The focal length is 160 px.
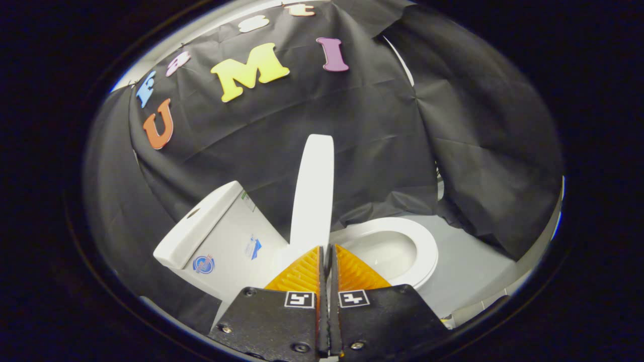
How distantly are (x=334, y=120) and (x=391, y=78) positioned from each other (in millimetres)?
462

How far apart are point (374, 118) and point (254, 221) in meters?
0.856

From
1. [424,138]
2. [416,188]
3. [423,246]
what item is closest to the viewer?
[423,246]

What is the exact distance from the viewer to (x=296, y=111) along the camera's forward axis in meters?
0.790

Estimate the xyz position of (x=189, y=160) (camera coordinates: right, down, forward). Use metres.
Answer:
(-0.823, -0.158, 0.695)

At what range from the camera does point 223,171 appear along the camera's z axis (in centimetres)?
81.4

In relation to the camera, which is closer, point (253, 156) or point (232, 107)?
point (232, 107)

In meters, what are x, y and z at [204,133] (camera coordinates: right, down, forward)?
(-0.691, -0.321, 0.672)

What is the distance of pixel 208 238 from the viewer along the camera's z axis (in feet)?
0.826

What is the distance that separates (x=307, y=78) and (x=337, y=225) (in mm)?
1134

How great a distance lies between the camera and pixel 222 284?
0.209 metres

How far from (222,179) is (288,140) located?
1.581 feet

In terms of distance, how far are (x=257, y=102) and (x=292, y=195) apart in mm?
695

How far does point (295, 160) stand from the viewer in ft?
3.071

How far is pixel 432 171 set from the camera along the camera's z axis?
0.895 m

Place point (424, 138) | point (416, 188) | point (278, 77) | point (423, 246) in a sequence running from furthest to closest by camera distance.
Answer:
point (416, 188), point (424, 138), point (278, 77), point (423, 246)

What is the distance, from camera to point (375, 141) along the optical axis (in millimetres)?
923

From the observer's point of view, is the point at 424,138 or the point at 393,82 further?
the point at 424,138

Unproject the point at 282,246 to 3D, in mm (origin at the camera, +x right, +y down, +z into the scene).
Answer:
(-155, 250, 510)

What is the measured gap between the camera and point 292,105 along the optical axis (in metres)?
0.766

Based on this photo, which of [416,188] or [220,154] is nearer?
[220,154]

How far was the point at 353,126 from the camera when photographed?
2.935 ft

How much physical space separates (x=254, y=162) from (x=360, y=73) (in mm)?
857
